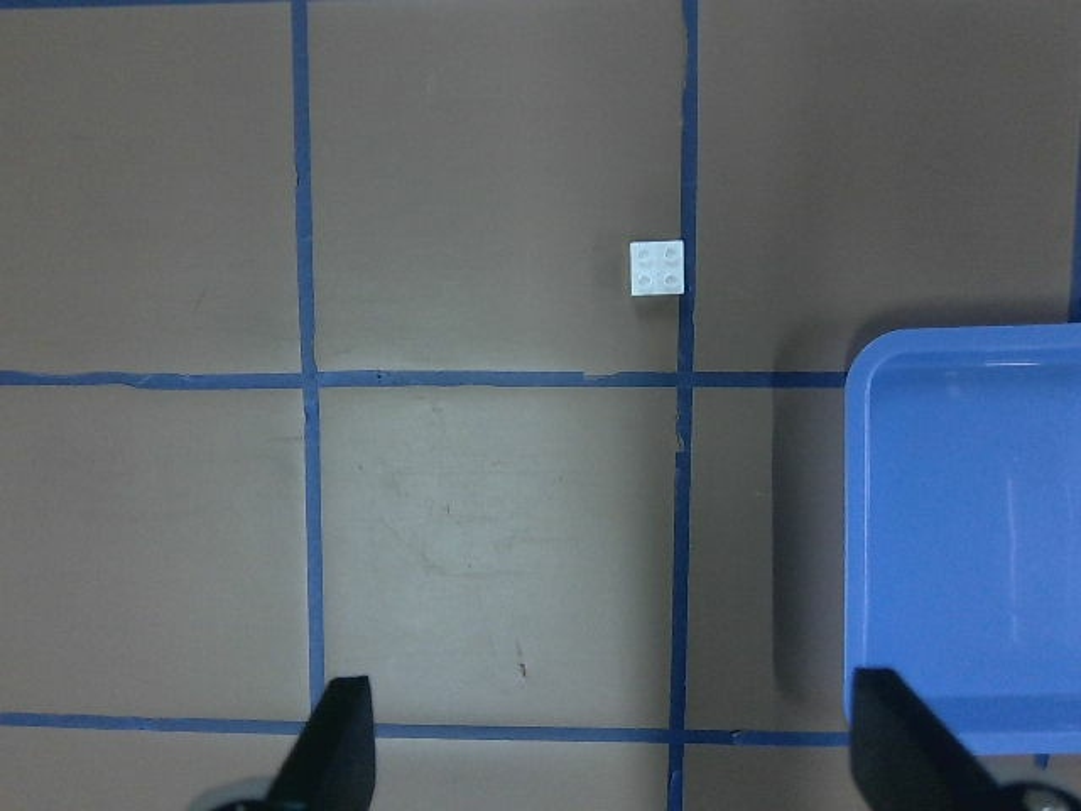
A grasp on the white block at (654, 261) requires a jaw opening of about 1.2 inches.
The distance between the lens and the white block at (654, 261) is 18.5 inches.
